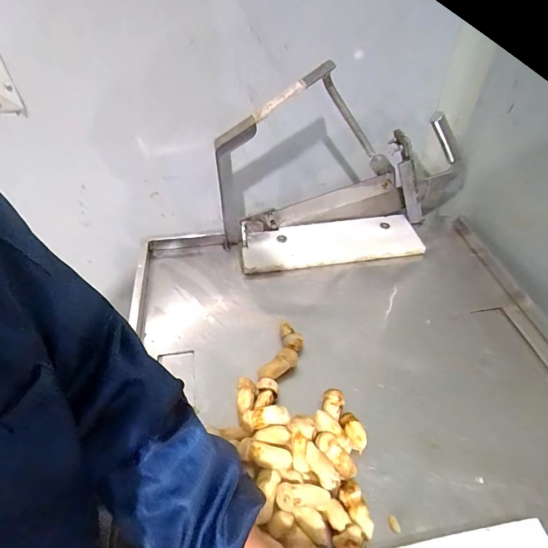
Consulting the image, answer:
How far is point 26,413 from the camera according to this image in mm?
172

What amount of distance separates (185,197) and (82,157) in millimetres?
187

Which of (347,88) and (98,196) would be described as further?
(347,88)

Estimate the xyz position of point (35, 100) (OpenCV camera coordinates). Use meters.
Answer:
(-0.406, -0.296, 0.632)

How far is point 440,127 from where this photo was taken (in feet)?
2.016

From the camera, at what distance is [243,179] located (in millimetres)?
718

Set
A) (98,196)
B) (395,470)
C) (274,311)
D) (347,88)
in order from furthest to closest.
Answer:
(347,88) → (98,196) → (274,311) → (395,470)

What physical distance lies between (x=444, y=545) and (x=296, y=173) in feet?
1.974

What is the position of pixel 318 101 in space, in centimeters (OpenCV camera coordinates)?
(6.8, -26.5, 56.9)

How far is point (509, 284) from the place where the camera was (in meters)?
0.564

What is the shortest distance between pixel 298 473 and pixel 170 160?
528 mm

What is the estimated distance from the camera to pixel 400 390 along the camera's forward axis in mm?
482

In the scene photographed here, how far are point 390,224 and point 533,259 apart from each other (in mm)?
229

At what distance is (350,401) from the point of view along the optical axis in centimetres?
47.1

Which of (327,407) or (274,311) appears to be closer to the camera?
(327,407)

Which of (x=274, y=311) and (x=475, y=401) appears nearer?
(x=475, y=401)

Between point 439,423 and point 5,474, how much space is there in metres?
0.438

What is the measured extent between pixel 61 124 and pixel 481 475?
803 mm

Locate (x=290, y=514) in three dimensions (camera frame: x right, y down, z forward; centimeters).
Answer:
(1.6, 23.3, 36.0)

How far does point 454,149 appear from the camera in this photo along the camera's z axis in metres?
0.687

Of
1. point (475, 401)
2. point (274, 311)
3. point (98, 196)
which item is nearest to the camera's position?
point (475, 401)

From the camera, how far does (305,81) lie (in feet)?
1.681

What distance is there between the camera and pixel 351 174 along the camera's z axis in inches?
28.50
